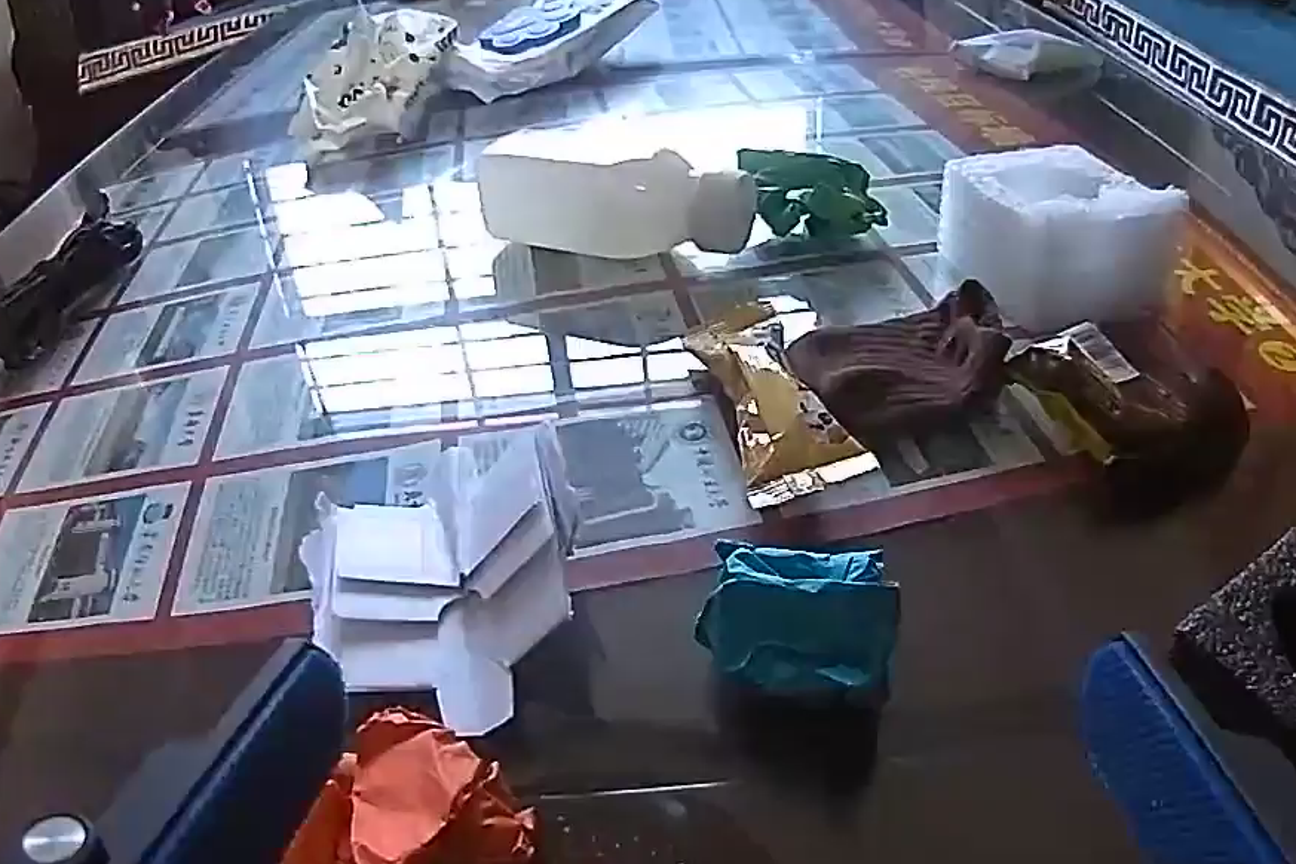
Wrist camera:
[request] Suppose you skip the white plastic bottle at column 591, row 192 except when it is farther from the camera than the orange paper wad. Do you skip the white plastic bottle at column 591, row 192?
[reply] No.
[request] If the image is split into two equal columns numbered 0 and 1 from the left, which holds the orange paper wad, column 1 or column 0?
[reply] Column 0.
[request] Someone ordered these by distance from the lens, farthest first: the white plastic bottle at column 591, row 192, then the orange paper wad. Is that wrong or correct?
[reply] Correct.
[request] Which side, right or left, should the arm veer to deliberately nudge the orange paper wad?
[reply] Left.
